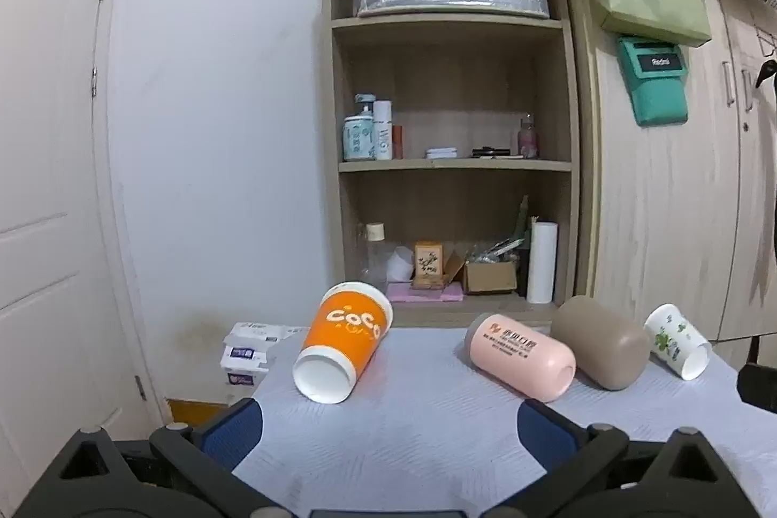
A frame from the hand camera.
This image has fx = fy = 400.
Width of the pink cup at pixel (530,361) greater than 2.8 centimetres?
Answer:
yes
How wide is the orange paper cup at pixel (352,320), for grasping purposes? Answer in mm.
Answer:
Around 71 millimetres, I'd say.
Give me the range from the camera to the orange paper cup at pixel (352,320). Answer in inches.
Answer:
Roughly 16.6 inches from the viewpoint.
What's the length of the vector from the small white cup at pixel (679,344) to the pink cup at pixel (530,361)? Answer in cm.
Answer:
Straight line: 20.6 centimetres.
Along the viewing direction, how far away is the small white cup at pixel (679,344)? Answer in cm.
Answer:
It's 37.3 centimetres away.
